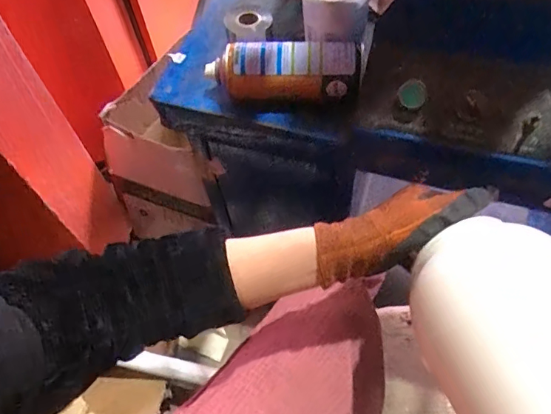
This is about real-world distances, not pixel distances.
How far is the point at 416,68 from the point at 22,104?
0.582m

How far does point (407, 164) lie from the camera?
520mm

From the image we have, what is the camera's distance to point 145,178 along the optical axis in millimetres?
933

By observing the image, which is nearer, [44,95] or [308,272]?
[308,272]

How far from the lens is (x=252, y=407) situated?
0.435m

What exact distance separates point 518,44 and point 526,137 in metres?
0.090

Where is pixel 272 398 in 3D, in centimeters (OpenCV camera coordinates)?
(-0.3, 18.0, 43.6)

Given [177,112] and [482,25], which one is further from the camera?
[177,112]

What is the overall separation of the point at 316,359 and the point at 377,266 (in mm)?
139

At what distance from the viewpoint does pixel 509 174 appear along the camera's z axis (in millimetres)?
479

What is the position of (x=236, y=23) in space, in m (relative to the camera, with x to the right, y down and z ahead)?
(-0.050, -0.235, 0.594)

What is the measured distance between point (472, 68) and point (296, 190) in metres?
0.332

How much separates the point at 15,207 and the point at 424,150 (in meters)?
0.589

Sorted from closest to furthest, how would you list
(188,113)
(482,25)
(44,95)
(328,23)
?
(482,25)
(328,23)
(188,113)
(44,95)

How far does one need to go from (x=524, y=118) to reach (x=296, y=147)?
290mm

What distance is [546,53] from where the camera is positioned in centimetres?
42.9

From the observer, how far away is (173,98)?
22.87 inches

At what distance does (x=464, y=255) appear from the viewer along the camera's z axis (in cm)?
33.0

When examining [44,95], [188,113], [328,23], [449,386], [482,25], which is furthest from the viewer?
[44,95]

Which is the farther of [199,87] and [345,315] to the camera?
[199,87]

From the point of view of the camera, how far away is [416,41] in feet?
1.505

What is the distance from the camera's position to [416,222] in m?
0.344

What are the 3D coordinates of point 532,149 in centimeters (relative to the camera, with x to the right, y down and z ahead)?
(25.8, -5.7, 45.7)
